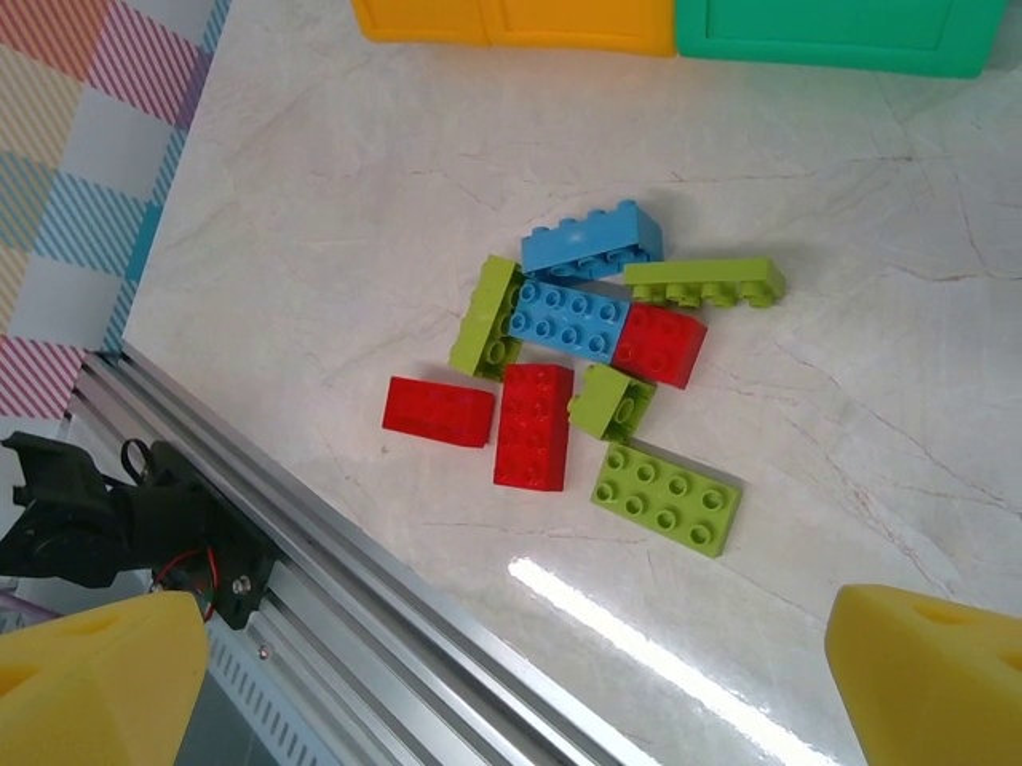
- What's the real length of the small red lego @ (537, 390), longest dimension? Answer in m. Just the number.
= 0.06
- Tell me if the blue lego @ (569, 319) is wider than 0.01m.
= yes
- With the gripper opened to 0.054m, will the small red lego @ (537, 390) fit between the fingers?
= yes
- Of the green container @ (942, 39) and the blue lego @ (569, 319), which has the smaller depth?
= green container
